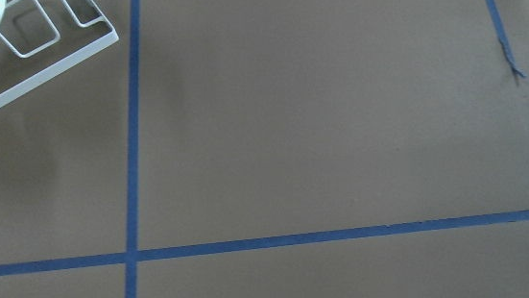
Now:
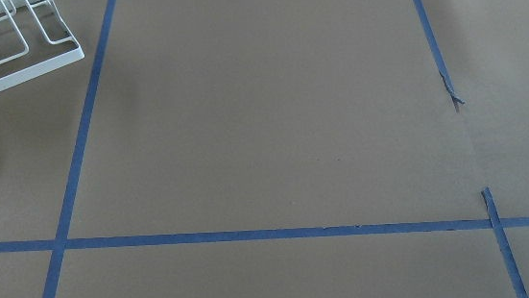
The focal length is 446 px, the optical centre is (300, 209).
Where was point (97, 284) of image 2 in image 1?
[175, 295]
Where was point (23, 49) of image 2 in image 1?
[54, 36]
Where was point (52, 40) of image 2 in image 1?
[82, 22]
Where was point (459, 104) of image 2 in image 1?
[519, 76]
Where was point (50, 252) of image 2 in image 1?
[123, 265]
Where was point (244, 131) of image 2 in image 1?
[297, 120]
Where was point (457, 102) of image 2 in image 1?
[517, 74]
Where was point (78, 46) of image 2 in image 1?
[111, 28]
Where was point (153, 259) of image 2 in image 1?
[224, 266]
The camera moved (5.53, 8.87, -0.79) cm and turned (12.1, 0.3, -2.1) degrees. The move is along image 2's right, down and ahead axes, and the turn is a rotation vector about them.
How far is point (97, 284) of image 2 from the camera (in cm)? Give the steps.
Same point in image 1: (175, 295)
Lens distortion: small
Without the rotation = (175, 295) rotated by (-12.1, -0.3, 2.1) degrees = (159, 393)
Parallax in y = 393 - 284 = 109 px
Pixels from centre = 393 - 209 = 184 px
Depth = (focal length * move down - pixels from centre * move ahead) / parallax = (446 * 8.87 - 184 * (-0.79)) / 109 = (3956.02 - (-145.36)) / 109 = 4101.38 / 109 = 37.6 cm
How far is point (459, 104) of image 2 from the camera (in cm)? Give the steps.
Same point in image 1: (519, 76)
Lens distortion: small
Without the rotation = (519, 76) rotated by (-12.1, -0.3, 2.1) degrees = (511, 182)
Parallax in y = 182 - 104 = 78 px
Pixels from centre = 182 - 209 = -27 px
Depth = (focal length * move down - pixels from centre * move ahead) / parallax = (446 * 8.87 - (-27) * (-0.79)) / 78 = (3956.02 - 21.33) / 78 = 3934.69 / 78 = 50.4 cm
